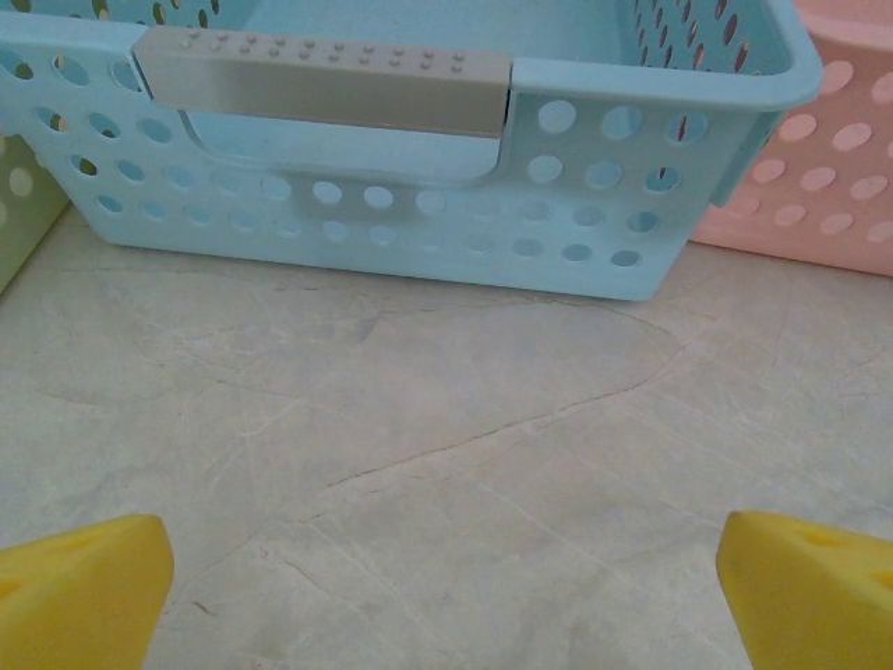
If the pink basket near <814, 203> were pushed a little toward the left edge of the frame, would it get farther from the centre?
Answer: no
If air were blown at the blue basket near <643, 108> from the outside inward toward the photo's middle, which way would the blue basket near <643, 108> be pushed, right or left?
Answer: left
